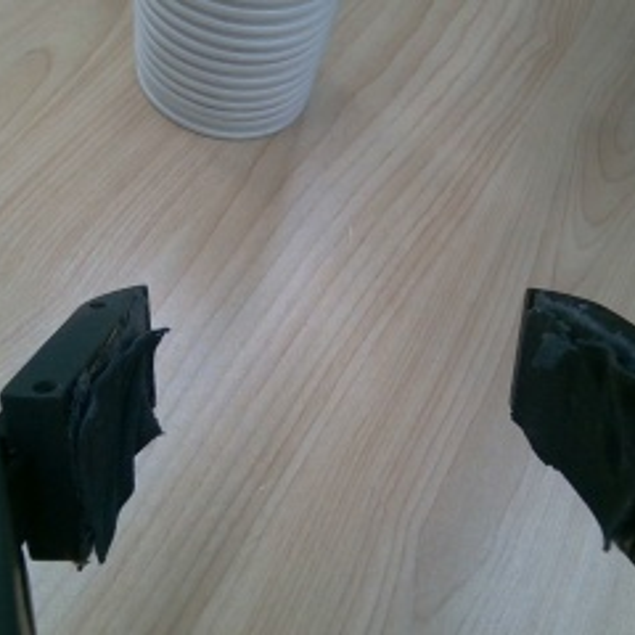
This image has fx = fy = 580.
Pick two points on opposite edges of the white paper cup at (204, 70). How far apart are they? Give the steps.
Physical size ≈ 6.7 cm
Edges: (138, 70), (316, 70)
Apparent size = 316 - 138 = 178 px
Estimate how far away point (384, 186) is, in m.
0.229
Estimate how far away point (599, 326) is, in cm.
8.8
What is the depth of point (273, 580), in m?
0.160
